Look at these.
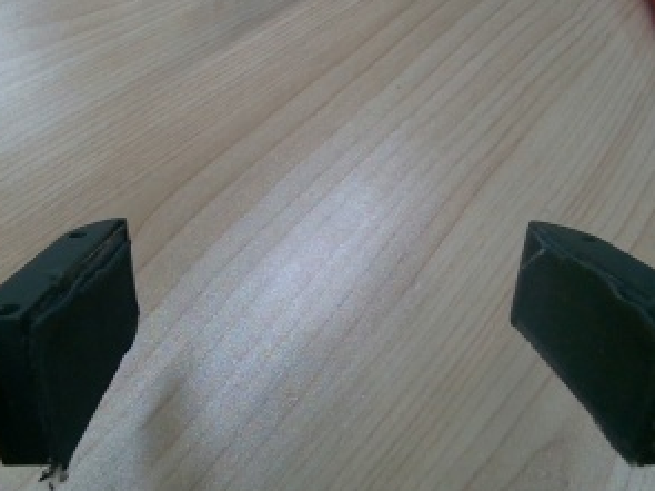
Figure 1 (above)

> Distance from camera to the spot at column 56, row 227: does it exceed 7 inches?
Nope.
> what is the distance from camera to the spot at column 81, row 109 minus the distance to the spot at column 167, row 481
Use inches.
~2.2 inches.
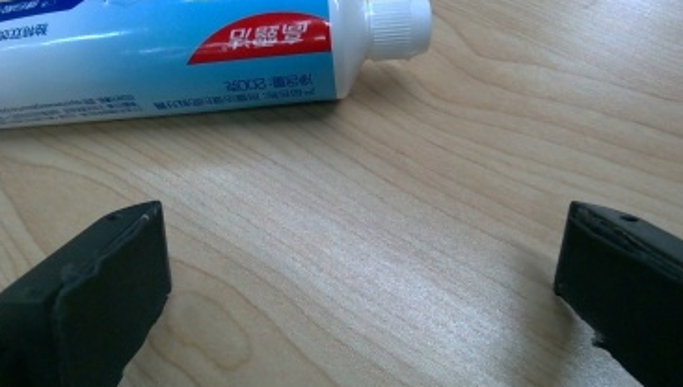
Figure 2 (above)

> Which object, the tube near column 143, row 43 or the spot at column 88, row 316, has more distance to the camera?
The tube near column 143, row 43.
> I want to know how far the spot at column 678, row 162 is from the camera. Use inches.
~4.7 inches.
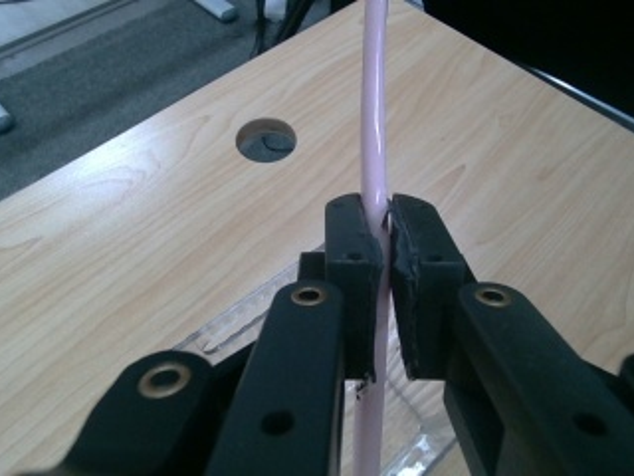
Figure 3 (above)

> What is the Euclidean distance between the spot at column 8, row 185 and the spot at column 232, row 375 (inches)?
~48.5 inches.
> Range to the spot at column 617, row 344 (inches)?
~10.7 inches.
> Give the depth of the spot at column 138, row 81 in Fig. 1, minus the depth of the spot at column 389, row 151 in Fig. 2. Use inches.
2.2 inches.
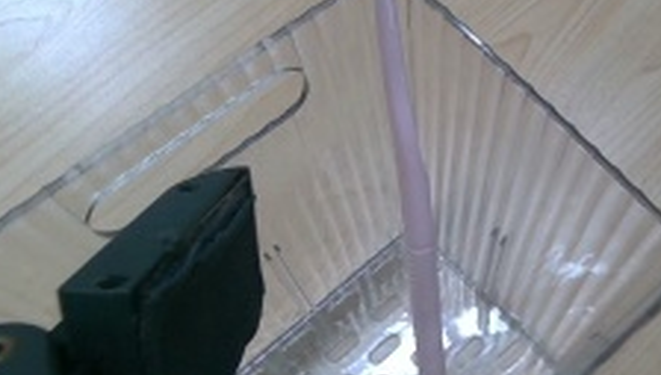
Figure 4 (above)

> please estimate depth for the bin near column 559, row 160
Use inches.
~5.1 inches.
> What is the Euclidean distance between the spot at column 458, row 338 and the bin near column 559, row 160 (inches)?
~4.0 inches.
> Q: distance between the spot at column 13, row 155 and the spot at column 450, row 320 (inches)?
~7.3 inches.
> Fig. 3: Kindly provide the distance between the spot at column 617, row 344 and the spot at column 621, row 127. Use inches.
~8.4 inches.
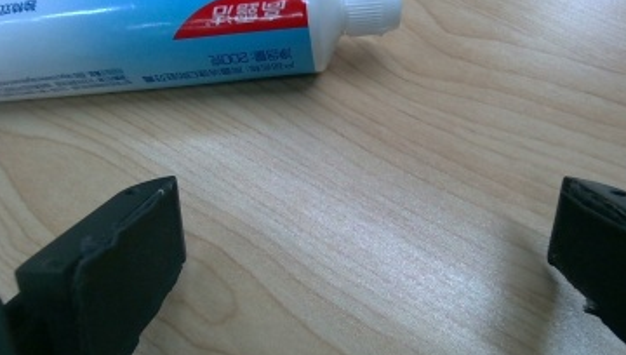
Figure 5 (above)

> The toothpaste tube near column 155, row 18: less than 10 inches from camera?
Yep.
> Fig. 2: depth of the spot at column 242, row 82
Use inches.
~4.3 inches.
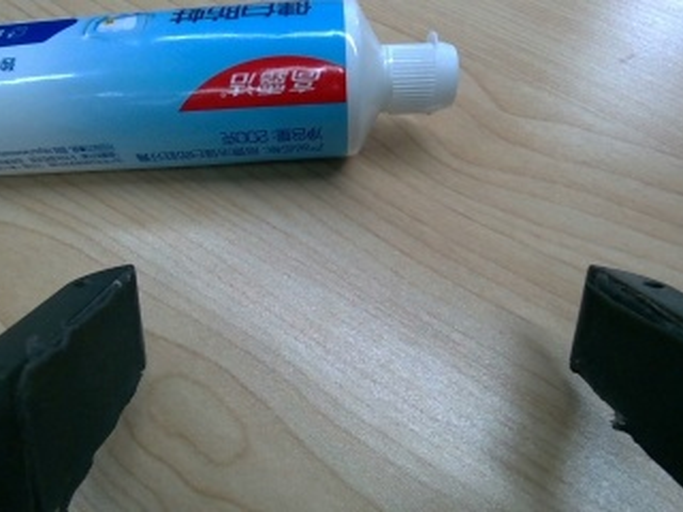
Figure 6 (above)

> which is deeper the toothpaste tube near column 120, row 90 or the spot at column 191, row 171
The spot at column 191, row 171.
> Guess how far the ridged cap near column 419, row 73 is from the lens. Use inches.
~4.4 inches.
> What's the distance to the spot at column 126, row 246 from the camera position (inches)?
~4.6 inches.
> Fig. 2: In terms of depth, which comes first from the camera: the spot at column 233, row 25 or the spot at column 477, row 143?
The spot at column 233, row 25.
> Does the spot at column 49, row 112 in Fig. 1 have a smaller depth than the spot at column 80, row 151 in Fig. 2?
Nope.
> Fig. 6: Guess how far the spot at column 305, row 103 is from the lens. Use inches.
~4.1 inches.
